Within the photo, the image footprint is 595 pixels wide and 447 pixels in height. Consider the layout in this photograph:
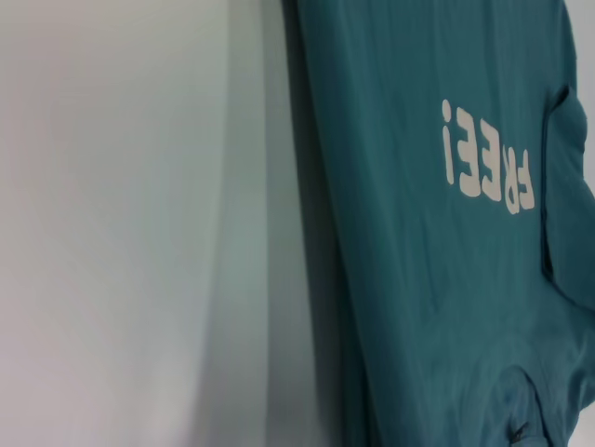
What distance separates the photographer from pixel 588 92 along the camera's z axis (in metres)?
0.705

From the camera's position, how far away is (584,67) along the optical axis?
69.4cm
